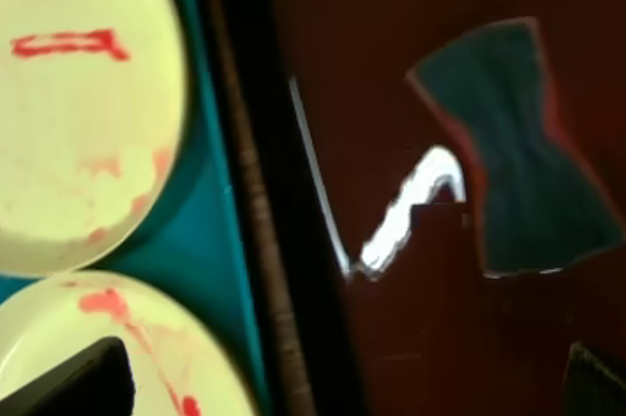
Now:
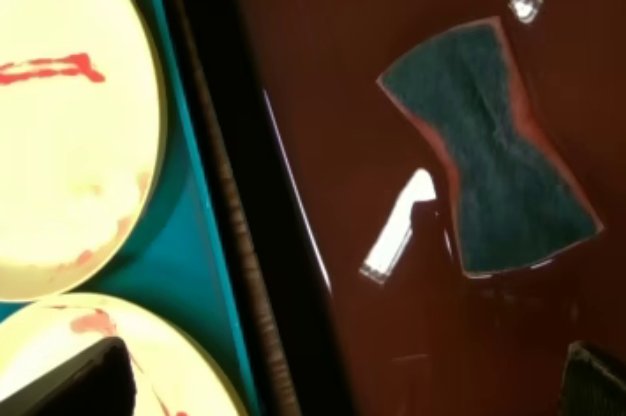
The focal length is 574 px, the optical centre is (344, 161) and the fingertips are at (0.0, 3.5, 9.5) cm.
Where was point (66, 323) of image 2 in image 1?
[75, 302]
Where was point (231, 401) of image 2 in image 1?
[240, 386]
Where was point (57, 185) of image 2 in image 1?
[73, 162]
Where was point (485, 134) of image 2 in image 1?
[516, 136]
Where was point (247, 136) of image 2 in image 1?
[274, 122]
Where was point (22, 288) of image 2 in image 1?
[32, 263]
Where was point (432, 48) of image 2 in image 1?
[467, 45]
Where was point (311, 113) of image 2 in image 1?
[338, 103]
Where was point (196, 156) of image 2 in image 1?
[218, 140]
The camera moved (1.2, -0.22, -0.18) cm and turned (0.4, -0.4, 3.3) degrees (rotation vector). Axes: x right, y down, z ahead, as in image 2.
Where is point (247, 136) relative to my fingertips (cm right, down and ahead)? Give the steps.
Match in image 1: (274, 122)
Lens distortion: small
With the camera's turn undone = (274, 122) rotated by (-0.4, 0.4, -3.3) degrees = (276, 130)
Parallax in x = 276 - 247 = 29 px
Pixels from centre = 276 - 344 = -68 px
Depth = (focal length × move right - pixels from centre × move ahead) / parallax = (574 × 1.2 - (-68) × (-0.18)) / 29 = (688.8 - 12.24) / 29 = 676.56 / 29 = 23.3 cm
Right of the camera = (x - centre x) × depth / focal length = (247 - 344) × 23.3 / 574 = -3.9 cm
Down from the camera = (y - centre y) × depth / focal length = (136 - 161) × 23.3 / 574 = -1.0 cm
Offset = (right, down, depth) - fingertips = (-3.9, -1.0, 23.3) - (0.0, 3.5, 9.5) = (-3.9, -4.5, 13.8) cm
If I closed now, would that point be between the fingertips? no
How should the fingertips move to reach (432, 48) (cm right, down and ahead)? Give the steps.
Match in image 1: (467, 45)
Lens distortion: small
With the camera's turn undone = (467, 45) rotated by (-0.4, 0.4, -3.3) degrees = (464, 42)
Parallax in x = 464 - 432 = 32 px
Pixels from centre = 464 - 344 = 120 px
Depth = (focal length × move right - pixels from centre × move ahead) / parallax = (574 × 1.2 - 120 × (-0.18)) / 32 = (688.8 - (-21.6)) / 32 = 710.4 / 32 = 22.2 cm
Right of the camera = (x - centre x) × depth / focal length = (432 - 344) × 22.2 / 574 = 3.4 cm
Down from the camera = (y - centre y) × depth / focal length = (48 - 161) × 22.2 / 574 = -4.4 cm
Offset = (right, down, depth) - fingertips = (3.4, -4.4, 22.2) - (0.0, 3.5, 9.5) = (3.4, -7.9, 12.7) cm
If I closed now, would that point be between the fingertips? no
